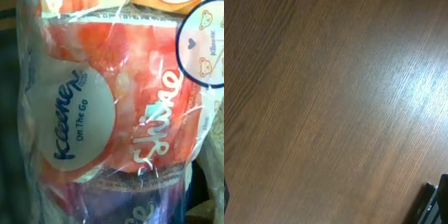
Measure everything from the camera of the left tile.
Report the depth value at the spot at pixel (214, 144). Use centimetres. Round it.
It's 21 cm away.
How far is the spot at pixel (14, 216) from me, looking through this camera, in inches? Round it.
The spot at pixel (14, 216) sits about 9 in away.
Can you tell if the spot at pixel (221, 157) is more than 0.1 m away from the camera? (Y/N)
Y
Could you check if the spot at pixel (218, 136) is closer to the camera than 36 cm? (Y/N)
Y
